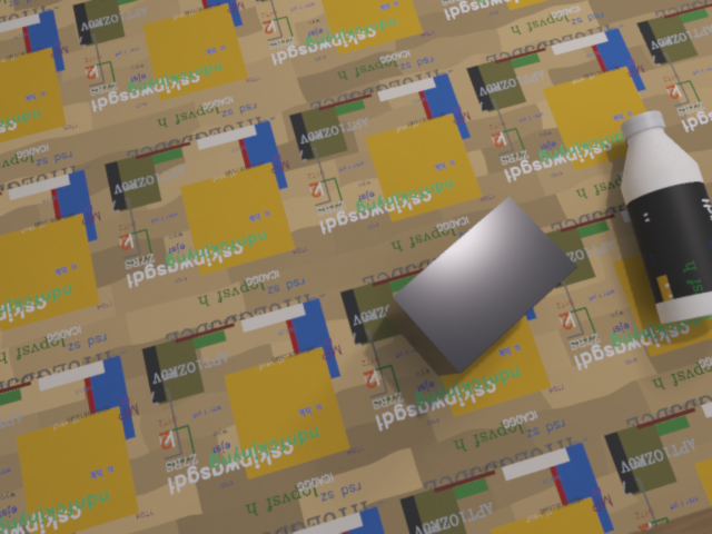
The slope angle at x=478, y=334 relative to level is 0 degrees.
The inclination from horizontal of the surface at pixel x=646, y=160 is 48 degrees.
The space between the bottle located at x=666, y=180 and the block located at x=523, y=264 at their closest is 3.2 in.
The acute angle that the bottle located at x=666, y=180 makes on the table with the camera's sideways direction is 80 degrees.
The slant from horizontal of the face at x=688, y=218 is 12 degrees.
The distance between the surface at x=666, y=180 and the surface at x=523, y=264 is 5.7 in.
